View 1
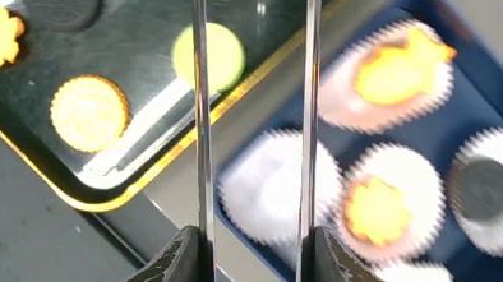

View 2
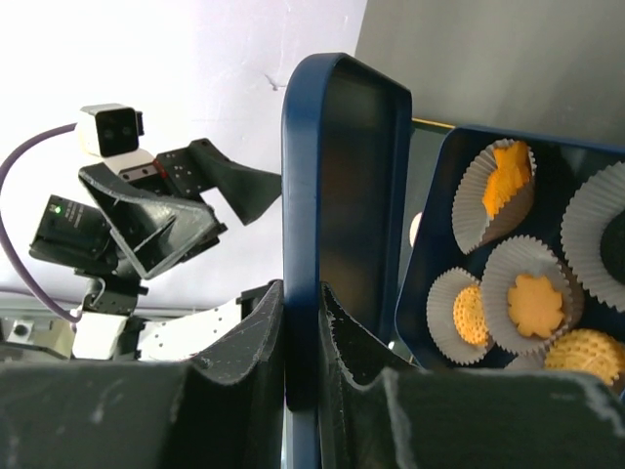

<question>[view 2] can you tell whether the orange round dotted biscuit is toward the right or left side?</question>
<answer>right</answer>
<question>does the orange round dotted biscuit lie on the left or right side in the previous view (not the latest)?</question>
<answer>left</answer>
